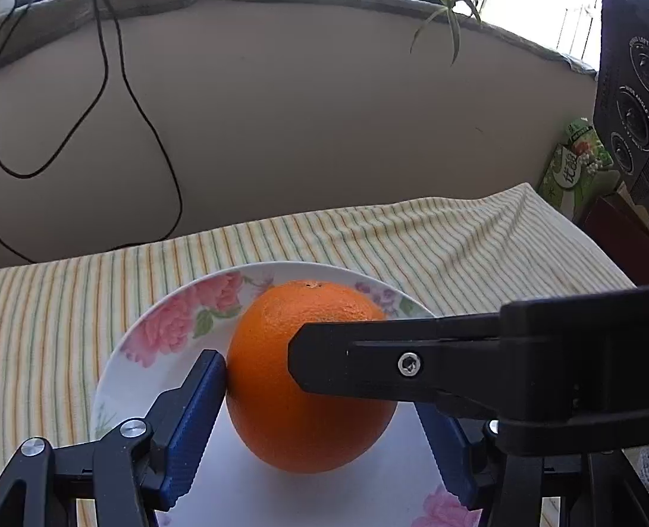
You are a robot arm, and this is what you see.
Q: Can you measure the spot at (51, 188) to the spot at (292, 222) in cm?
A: 30.4
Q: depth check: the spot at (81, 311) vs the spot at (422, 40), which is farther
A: spot at (422, 40)
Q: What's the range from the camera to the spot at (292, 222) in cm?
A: 28.2
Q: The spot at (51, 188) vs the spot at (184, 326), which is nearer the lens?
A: spot at (184, 326)
